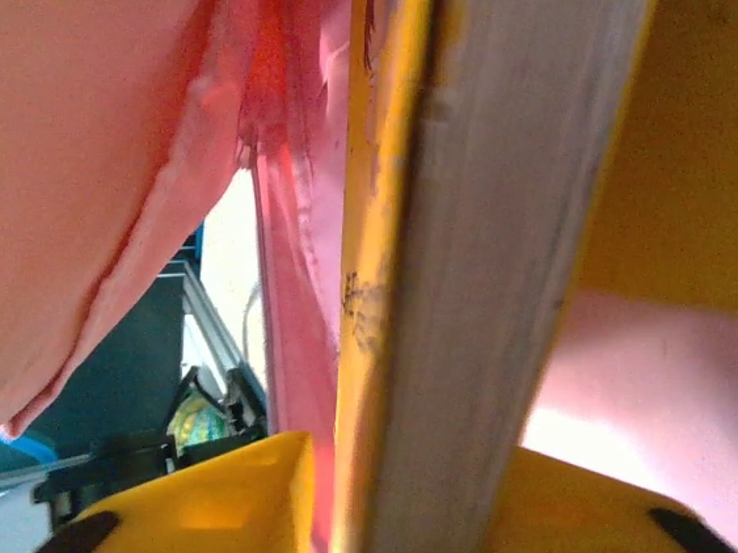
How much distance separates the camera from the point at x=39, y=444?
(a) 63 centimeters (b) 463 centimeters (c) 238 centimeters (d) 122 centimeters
(a) 63 centimeters
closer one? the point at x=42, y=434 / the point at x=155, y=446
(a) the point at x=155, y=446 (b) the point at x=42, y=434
(a) the point at x=155, y=446
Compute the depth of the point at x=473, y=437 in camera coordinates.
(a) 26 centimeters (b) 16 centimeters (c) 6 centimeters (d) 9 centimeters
(c) 6 centimeters
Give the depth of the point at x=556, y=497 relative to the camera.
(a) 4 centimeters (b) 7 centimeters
(b) 7 centimeters
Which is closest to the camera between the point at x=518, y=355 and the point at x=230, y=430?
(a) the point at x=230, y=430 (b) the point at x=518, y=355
(b) the point at x=518, y=355
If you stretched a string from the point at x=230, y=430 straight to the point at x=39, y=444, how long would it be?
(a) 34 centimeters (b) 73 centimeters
(a) 34 centimeters
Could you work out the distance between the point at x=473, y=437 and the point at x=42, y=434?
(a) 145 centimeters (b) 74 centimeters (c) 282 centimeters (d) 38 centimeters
(b) 74 centimeters
